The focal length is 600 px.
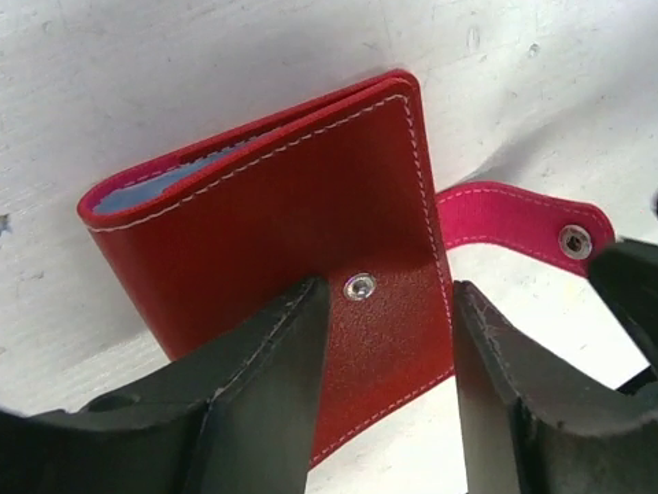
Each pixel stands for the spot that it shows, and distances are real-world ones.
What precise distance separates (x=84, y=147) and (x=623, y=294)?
11.7 cm

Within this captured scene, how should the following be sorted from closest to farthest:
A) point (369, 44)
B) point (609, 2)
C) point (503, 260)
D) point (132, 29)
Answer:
point (132, 29) → point (369, 44) → point (609, 2) → point (503, 260)

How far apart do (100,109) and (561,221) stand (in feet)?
0.356

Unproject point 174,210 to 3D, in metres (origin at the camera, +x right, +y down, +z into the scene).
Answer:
(-0.030, -0.007, 0.122)

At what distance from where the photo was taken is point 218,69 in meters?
0.124

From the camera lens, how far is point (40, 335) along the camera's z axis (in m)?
0.141

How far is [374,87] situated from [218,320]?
0.063 m

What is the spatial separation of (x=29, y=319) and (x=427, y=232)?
0.307 ft

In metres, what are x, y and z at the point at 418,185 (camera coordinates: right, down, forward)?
(0.023, -0.015, 0.146)

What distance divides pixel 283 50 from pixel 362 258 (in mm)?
54

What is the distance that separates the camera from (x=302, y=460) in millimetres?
121

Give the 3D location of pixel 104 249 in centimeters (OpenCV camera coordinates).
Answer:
(-4.4, 0.0, 12.4)

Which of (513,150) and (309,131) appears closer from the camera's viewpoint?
(309,131)

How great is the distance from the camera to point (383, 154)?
0.137 meters

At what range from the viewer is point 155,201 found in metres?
0.120

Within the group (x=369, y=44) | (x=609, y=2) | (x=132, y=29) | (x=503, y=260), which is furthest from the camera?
(x=503, y=260)

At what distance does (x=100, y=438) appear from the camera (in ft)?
0.151

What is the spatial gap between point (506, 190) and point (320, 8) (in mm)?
71

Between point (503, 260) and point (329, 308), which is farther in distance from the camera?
point (503, 260)

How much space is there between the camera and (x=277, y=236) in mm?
136

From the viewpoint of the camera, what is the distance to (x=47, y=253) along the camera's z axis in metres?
0.131

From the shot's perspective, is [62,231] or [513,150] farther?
[513,150]

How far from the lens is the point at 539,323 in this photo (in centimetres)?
22.9
